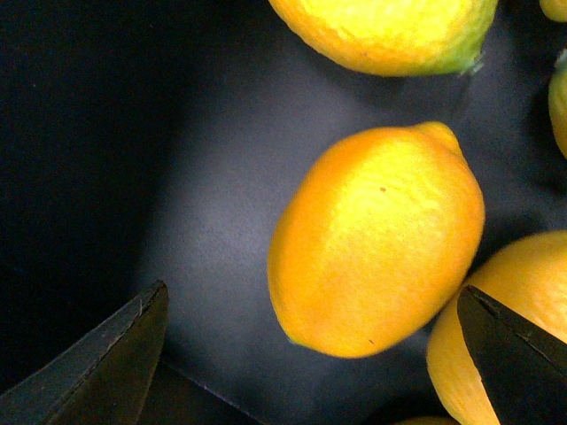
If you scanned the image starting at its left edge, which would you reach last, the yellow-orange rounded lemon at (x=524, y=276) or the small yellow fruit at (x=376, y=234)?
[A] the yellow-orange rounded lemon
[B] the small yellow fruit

[A]

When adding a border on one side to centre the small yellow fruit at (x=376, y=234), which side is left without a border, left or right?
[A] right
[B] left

[B]

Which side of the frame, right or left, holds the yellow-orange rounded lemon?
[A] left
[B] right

[B]

